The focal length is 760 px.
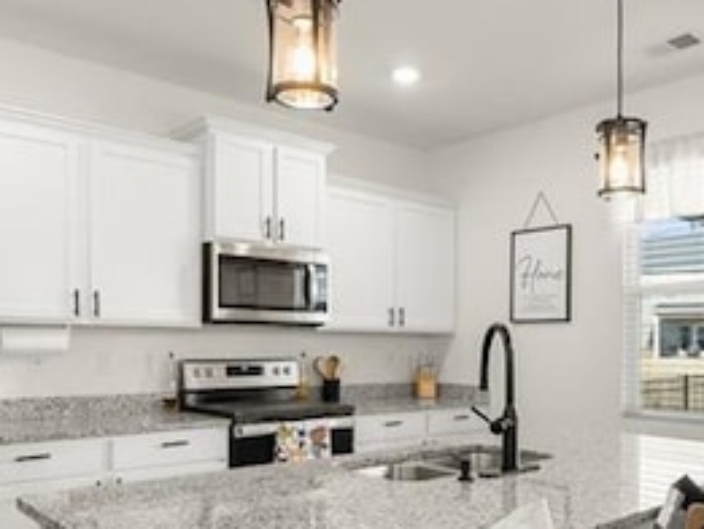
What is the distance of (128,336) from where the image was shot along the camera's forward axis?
4.25 meters

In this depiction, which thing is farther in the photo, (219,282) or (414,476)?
(219,282)

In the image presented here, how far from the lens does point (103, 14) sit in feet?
11.8

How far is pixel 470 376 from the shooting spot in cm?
531

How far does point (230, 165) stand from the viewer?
14.0 feet

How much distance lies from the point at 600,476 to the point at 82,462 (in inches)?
90.2

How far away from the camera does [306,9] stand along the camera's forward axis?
1.55 m

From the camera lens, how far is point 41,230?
3.72 meters

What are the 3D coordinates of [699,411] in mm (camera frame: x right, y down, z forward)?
(1951, 827, 4038)

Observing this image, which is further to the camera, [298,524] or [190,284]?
[190,284]

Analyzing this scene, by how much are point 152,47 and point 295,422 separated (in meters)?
2.04

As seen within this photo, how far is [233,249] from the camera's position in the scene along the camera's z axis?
167 inches

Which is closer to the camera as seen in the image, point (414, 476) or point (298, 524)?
point (298, 524)

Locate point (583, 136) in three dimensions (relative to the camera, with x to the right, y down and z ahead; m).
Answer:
(1.46, -0.79, 4.70)

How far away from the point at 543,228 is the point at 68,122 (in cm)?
286

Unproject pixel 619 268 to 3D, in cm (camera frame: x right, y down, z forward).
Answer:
(161, 3, 444)

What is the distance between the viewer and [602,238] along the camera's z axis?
4.54m

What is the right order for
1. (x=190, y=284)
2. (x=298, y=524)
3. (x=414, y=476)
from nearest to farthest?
(x=298, y=524) < (x=414, y=476) < (x=190, y=284)

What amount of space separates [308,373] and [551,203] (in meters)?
1.93

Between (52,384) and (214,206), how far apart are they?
124cm

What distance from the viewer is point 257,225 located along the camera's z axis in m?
4.34

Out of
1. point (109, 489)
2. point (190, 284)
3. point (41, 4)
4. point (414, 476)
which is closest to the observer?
point (109, 489)

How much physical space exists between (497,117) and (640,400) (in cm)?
202
